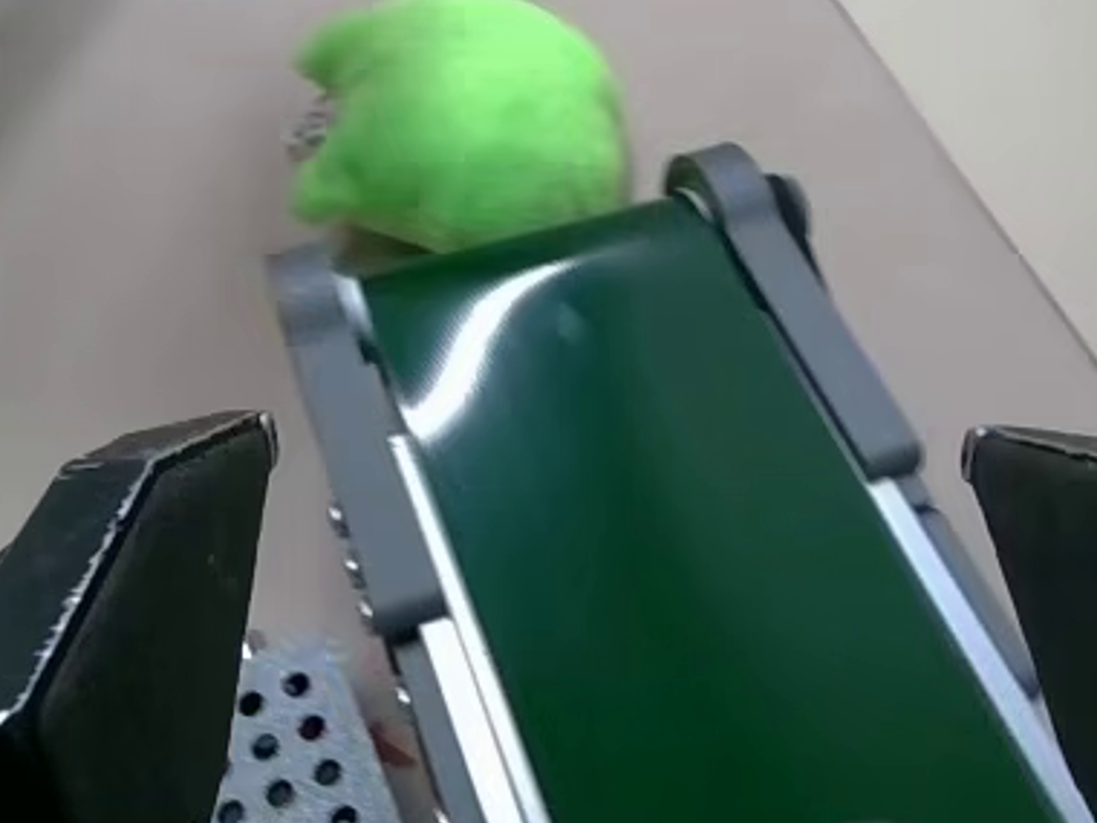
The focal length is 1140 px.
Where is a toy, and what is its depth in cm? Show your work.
Pixel: (471, 131)
Edge pixels: (324, 119), (619, 119)
Apparent span = 619 − 324 = 295 px
Actual span ≈ 8.1 cm
Distance = focal length × actual span / apparent span = 1140 × 8.1 / 295 = 31.3 cm
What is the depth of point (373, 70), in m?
0.311
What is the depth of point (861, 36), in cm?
39.6
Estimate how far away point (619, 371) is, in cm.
24.0
